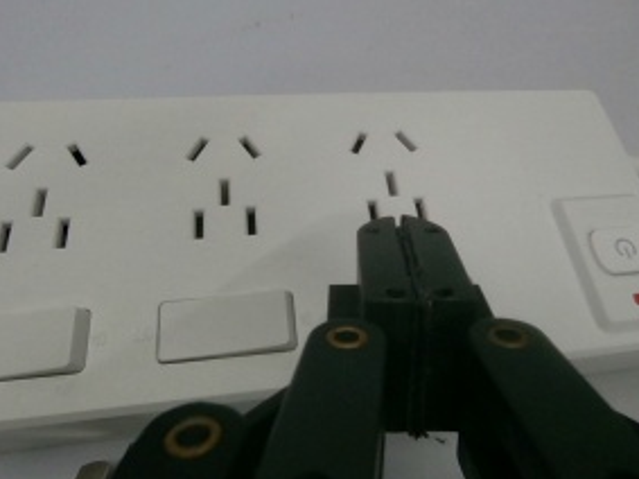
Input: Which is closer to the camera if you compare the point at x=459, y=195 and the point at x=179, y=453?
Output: The point at x=179, y=453.
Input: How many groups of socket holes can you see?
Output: I can see three groups of socket holes.
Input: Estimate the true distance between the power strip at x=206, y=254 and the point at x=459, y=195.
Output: 2.7 inches.
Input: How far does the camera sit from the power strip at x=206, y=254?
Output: 4.6 inches.
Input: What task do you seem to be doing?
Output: I seem to be reaching toward a power strip with my gripper, perhaps to press one of its switches.
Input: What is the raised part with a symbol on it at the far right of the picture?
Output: It is a power button.
